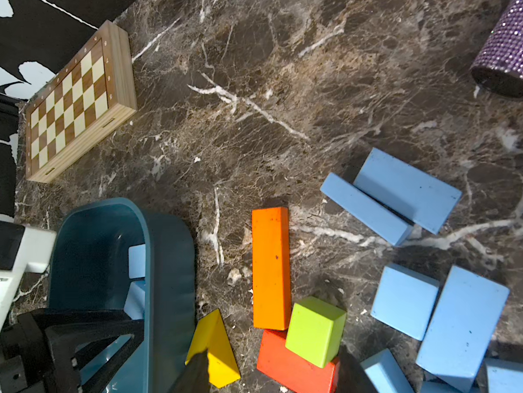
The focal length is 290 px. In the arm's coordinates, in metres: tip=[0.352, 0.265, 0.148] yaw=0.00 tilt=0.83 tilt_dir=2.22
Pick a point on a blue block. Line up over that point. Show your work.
Blue block: at (471, 303)
Where the gripper would land: (365, 306)
Gap right in the picture ≈ 0.056 m
Gap up in the picture ≈ 0.005 m
Picture right, in the arm's axes = (cos(yaw), sin(yaw)) = (cos(0.00), sin(0.00)) = (1.000, 0.000)
Picture up, in the arm's axes = (-sin(yaw), cos(yaw)) = (0.000, 1.000)
Move = gap right × picture right + gap up × picture up = 0.056 × (1.000, 0.000) + 0.005 × (0.000, 1.000) = (0.056, 0.005) m
Target = tip + move = (0.352, 0.265) + (0.056, 0.005) = (0.408, 0.270) m
Distance to move = √(0.056² + 0.005²) = 0.056 m
Already lined up (within 0.02 m)? 0.056 ≥ 0.02, so no
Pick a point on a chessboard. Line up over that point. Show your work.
Chessboard: at (86, 102)
Where the gripper would land: (365, 306)
Gap right in the picture ≈ -0.353 m
Gap up in the picture ≈ 0.206 m
Picture right, in the arm's axes = (cos(yaw), sin(yaw)) = (cos(0.00), sin(0.00)) = (1.000, 0.000)
Picture up, in the arm's axes = (-sin(yaw), cos(yaw)) = (0.000, 1.000)
Move = gap right × picture right + gap up × picture up = -0.353 × (1.000, 0.000) + 0.206 × (0.000, 1.000) = (-0.353, 0.206) m
Target = tip + move = (0.352, 0.265) + (-0.353, 0.206) = (-0.001, 0.471) m
Distance to move = √((-0.353)² + 0.206²) = 0.409 m
Already lined up (within 0.02 m)? 0.409 ≥ 0.02, so no
